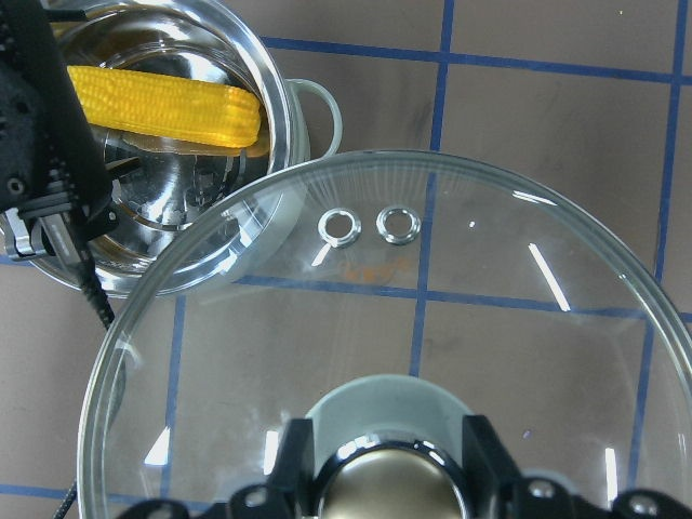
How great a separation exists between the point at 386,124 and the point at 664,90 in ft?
0.921

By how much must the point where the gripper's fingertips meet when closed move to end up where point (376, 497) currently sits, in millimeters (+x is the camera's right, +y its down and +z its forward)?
(-4, 5, -26)

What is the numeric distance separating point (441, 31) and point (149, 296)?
16.22 inches

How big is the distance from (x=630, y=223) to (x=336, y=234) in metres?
0.390

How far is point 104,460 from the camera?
19.9 centimetres

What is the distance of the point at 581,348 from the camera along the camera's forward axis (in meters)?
0.506

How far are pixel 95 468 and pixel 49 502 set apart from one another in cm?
41.7

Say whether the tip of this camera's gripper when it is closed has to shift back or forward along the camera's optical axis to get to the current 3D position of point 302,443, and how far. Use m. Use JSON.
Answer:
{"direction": "back", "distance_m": 0.023}

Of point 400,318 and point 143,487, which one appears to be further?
point 400,318

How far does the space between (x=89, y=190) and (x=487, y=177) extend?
0.185 meters

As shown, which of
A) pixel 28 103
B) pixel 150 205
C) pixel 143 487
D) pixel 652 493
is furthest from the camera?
pixel 150 205

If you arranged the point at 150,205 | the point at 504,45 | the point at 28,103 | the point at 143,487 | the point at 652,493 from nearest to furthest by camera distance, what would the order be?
the point at 652,493 → the point at 28,103 → the point at 143,487 → the point at 150,205 → the point at 504,45

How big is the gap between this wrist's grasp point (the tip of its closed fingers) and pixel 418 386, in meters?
0.021

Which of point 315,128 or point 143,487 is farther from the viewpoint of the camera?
point 315,128

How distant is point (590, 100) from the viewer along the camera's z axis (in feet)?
1.635

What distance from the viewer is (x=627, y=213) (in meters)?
0.502

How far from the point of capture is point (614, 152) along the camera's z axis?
0.500m

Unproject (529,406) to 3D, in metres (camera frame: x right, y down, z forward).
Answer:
(0.180, 0.153, 0.509)

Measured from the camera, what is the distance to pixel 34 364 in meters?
0.506

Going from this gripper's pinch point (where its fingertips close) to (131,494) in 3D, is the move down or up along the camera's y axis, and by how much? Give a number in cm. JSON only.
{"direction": "down", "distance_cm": 4.0}

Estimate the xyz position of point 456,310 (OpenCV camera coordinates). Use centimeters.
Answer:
(10.5, 5.5, 50.6)

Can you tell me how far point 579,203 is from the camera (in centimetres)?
50.2

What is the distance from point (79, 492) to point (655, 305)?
0.756 ft

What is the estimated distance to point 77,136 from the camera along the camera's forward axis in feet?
0.700

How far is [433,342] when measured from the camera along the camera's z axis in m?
0.507

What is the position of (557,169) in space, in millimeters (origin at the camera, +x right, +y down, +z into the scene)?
(205, -87, 501)

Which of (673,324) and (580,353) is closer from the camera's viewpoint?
(673,324)
